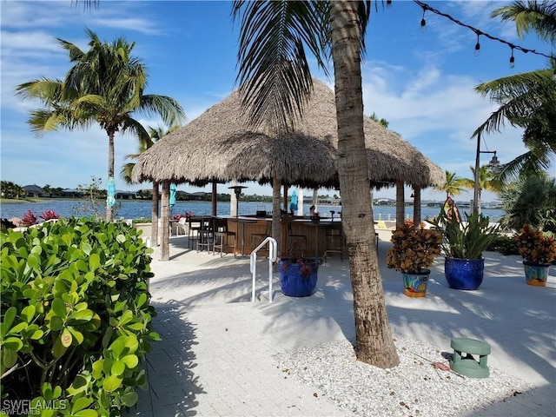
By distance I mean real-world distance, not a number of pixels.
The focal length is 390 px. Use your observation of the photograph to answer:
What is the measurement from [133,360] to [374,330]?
2373 millimetres

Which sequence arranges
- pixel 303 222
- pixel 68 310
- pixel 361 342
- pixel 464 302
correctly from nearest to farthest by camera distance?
pixel 68 310 → pixel 361 342 → pixel 464 302 → pixel 303 222

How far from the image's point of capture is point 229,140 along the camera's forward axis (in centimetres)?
948

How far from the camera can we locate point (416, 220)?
490 inches

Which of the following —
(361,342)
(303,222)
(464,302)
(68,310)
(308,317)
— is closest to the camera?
(68,310)

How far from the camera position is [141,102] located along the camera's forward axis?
49.2ft

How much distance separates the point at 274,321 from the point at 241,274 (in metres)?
3.61

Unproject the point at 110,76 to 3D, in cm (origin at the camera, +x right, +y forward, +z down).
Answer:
(-609, 1406, -483)

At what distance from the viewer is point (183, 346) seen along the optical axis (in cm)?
391

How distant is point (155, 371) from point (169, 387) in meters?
0.34

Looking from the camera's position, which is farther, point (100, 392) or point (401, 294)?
point (401, 294)

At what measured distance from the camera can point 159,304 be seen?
568cm

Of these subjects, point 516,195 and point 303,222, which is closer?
point 303,222

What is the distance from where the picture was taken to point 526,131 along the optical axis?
10.5 meters

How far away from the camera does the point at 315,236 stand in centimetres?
1062

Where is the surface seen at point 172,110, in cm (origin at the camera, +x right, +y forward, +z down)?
(-423, 1548, -392)

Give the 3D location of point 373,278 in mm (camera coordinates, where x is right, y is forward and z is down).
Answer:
(820, 3326, 602)

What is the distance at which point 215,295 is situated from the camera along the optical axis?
642 cm

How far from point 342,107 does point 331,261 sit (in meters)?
7.40

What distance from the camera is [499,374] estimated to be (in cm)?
342

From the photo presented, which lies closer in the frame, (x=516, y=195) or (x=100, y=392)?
(x=100, y=392)

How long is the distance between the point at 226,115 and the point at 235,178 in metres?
2.85

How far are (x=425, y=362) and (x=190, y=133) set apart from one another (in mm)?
8917
